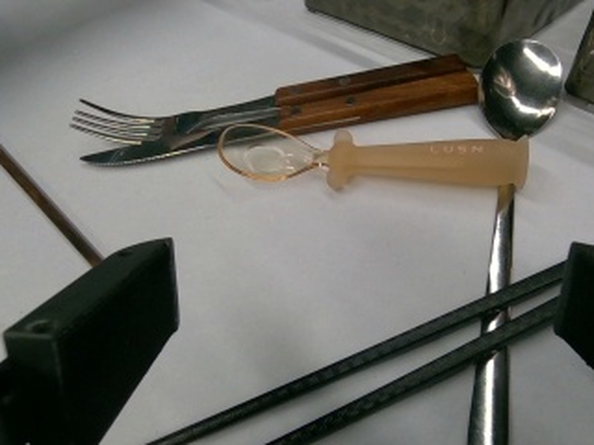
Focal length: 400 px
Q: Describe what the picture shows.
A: Assorted eating utensils lie on a white surface, with dark gripper parts at the sides of the view.
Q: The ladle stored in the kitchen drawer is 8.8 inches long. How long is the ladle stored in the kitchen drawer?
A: The ladle is 8.8 inches long.
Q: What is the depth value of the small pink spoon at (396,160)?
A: The small pink spoon at (396,160) sits about 16.2 cm away.
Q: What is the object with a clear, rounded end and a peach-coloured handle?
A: It is a small spoon.
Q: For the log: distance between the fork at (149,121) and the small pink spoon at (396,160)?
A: The distance is about 14.3 cm.
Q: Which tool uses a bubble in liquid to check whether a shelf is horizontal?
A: A spirit level
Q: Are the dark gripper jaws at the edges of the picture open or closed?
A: Open
